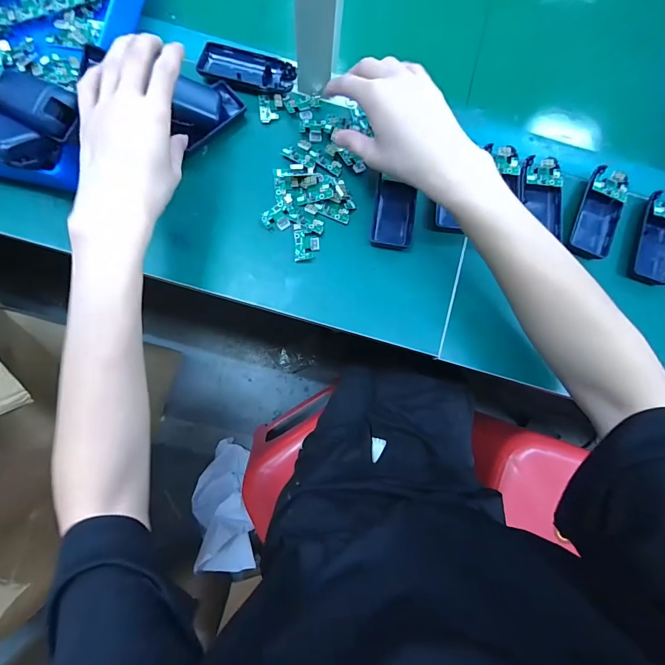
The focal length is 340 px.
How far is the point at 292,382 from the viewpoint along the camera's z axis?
109.5 cm

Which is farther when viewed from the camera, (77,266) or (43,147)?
(43,147)

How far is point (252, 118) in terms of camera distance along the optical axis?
379mm

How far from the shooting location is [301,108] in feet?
1.232

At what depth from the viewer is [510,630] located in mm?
233

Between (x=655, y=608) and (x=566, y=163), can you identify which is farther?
(x=566, y=163)

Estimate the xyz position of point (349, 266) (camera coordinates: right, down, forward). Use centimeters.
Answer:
(1.8, -7.3, 36.9)

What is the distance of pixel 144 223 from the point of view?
27.1 cm

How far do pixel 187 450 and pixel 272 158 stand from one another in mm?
1037

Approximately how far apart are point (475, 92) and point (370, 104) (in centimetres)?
70.9

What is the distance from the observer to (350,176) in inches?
14.76

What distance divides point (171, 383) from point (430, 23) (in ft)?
3.973

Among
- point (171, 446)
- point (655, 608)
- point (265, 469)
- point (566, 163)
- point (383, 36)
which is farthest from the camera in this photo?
point (171, 446)

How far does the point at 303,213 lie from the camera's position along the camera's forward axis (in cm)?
36.3

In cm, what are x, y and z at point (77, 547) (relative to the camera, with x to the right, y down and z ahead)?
(-18.3, 15.4, 24.1)

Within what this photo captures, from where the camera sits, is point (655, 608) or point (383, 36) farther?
point (383, 36)

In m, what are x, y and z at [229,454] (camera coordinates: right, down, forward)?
(-0.308, 0.364, 1.008)

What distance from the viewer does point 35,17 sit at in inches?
14.27

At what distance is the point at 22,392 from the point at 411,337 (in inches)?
16.46

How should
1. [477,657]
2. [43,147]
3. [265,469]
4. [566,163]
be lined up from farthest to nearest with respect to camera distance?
[265,469] → [566,163] → [43,147] → [477,657]

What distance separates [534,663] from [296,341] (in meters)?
0.905

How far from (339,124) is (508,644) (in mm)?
475

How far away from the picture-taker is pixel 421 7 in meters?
0.794
